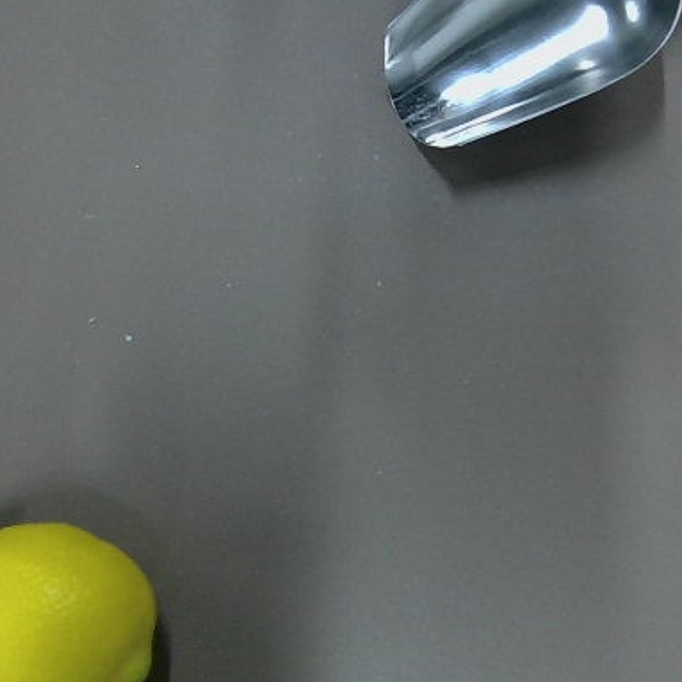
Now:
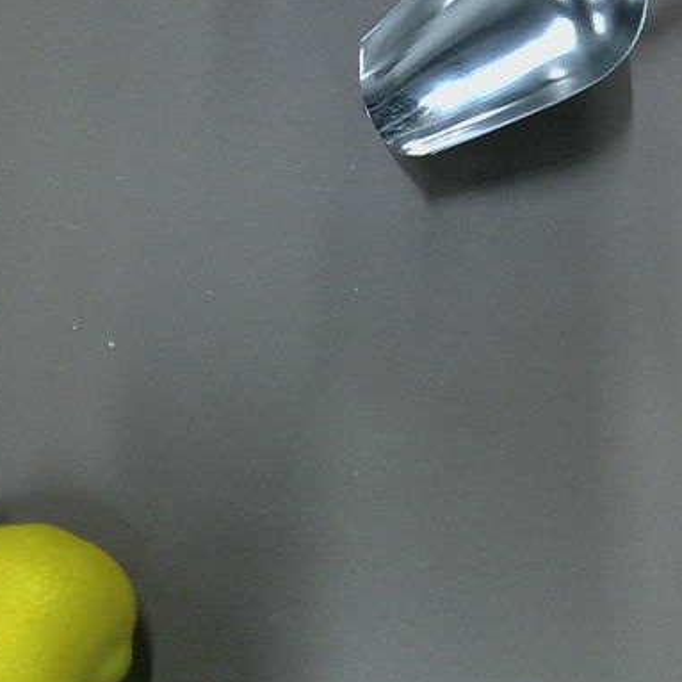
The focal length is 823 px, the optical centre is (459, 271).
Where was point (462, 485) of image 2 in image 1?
[485, 486]
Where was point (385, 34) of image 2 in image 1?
[410, 22]
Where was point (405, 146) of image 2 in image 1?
[429, 138]
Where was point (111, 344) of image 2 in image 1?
[127, 337]
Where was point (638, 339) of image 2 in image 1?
[667, 338]
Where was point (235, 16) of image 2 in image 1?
[255, 0]
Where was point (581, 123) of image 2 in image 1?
[611, 115]
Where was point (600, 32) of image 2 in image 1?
[634, 21]
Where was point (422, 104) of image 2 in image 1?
[447, 94]
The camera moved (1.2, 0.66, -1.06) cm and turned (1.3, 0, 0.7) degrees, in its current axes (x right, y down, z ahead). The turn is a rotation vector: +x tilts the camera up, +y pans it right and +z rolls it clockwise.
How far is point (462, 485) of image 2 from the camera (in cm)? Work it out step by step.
Match in image 1: (485, 486)
Lens distortion: small
Corrected for the turn = (485, 486) rotated by (-1.3, 0, -0.7) degrees = (488, 506)
Shift in x = 488 − 462 = 26 px
Pixels from centre = 488 − 459 = 29 px
Depth = (focal length × move right − pixels from centre × move ahead) / shift = (823 × 1.2 − 29 × (-1.06)) / 26 = (987.6 − (-30.74)) / 26 = 1018.34 / 26 = 39.2 cm
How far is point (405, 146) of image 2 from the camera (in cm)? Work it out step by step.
Match in image 1: (429, 138)
Lens distortion: small
Corrected for the turn = (429, 138) rotated by (-1.3, 0, -0.7) degrees = (428, 157)
Shift in x = 428 − 405 = 23 px
Pixels from centre = 428 − 459 = -31 px
Depth = (focal length × move right − pixels from centre × move ahead) / shift = (823 × 1.2 − (-31) × (-1.06)) / 23 = (987.6 − 32.86) / 23 = 954.74 / 23 = 41.5 cm
